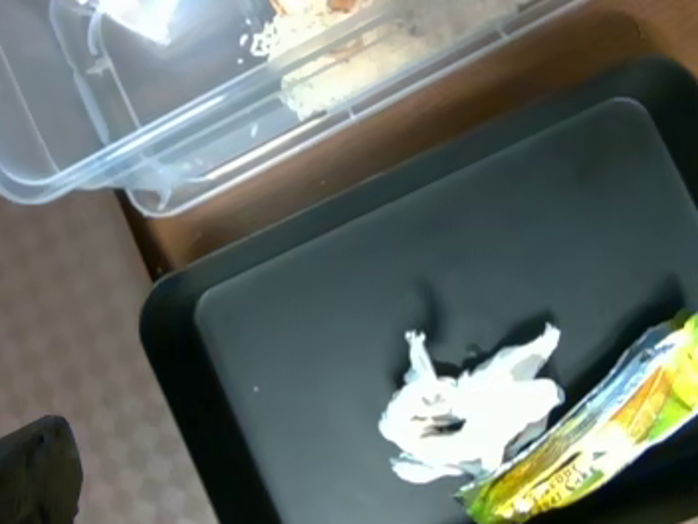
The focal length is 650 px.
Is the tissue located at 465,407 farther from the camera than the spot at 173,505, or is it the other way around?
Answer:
The spot at 173,505.
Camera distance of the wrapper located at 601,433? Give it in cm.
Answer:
Approx. 28 cm.
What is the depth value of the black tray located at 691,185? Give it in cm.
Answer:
Approx. 29 cm.
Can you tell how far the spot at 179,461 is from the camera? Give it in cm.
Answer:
Approx. 34 cm.
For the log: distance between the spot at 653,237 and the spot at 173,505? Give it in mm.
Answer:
Approx. 274 mm.
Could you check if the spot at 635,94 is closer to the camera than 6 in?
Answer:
No.
